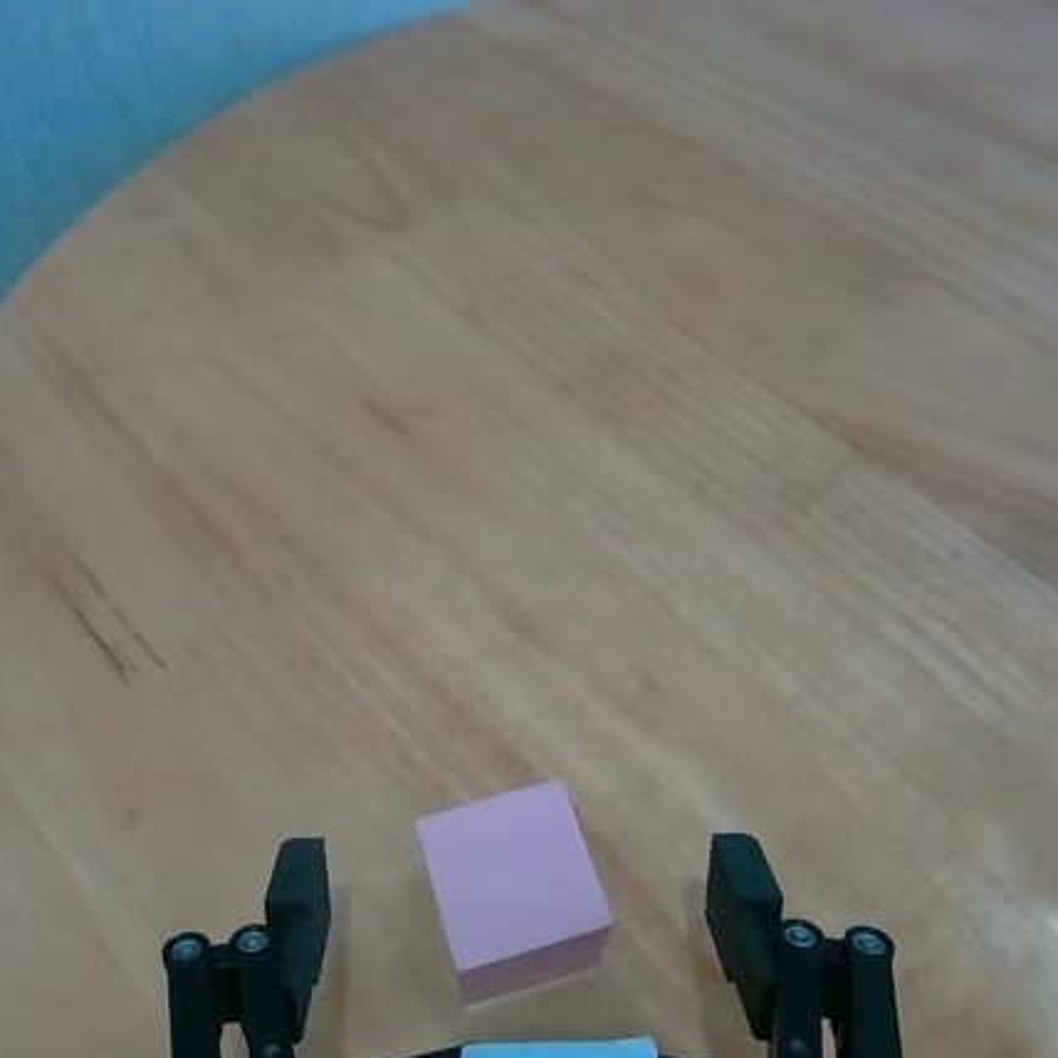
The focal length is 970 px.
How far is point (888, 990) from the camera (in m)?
0.135
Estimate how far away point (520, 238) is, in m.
0.325
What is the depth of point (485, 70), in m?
0.383
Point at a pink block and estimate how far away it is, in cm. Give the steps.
Pixel: (517, 886)
Edge pixels: (491, 796), (544, 981)
Apparent span = sqrt((544 - 491)^2 + (981 - 796)^2) = 192 px
Physical span: about 3.7 cm
Depth = focal length * physical span / apparent span = 970 * 3.7 / 192 = 18.7 cm
